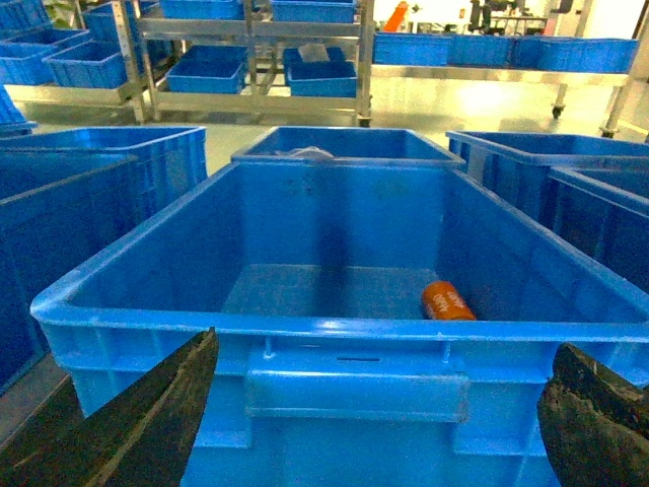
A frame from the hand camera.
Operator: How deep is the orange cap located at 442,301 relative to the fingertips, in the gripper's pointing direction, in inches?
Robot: 11.3 inches
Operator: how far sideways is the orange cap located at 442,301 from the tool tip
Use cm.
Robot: 11.0 centimetres to the right
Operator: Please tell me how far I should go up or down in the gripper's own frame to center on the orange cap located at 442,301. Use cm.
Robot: 20.5 centimetres down
